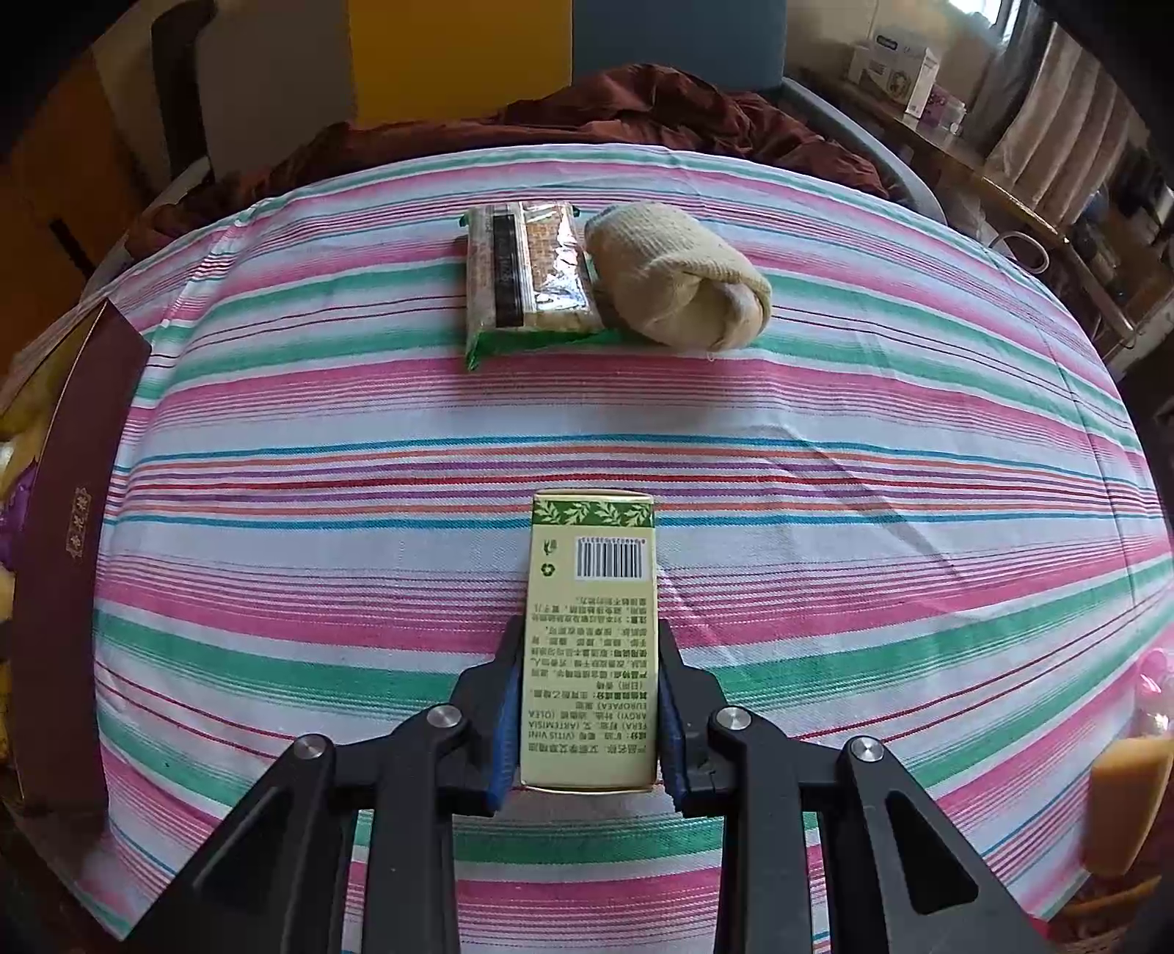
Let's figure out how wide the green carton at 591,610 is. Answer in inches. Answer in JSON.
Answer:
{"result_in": 1.2}
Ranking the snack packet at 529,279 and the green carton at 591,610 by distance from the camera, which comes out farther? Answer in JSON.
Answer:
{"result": "snack packet"}
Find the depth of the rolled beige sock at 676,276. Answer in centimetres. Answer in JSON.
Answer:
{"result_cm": 13.5}
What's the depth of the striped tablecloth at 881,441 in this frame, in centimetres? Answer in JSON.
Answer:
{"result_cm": 15.9}
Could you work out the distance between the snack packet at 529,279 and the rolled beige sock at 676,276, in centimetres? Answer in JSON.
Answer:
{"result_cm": 5.9}
